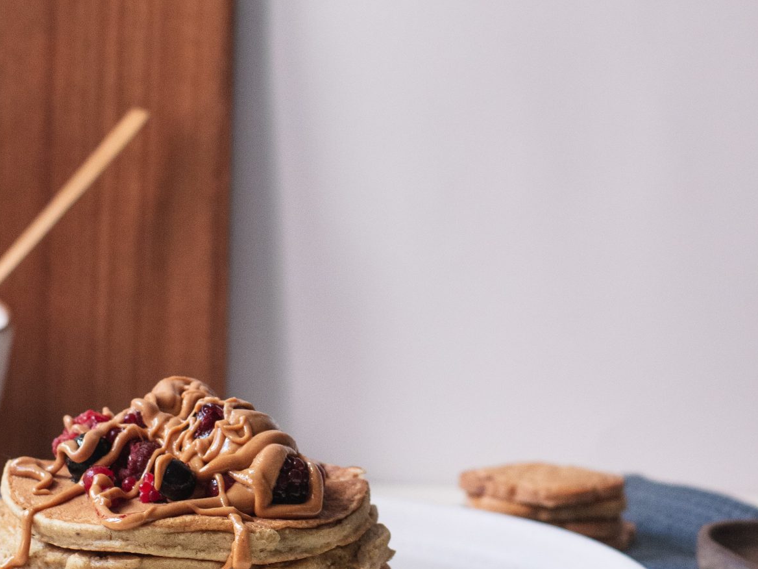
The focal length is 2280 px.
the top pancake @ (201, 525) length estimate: 9.1 centimeters
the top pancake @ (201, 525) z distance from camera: 56.5 centimeters
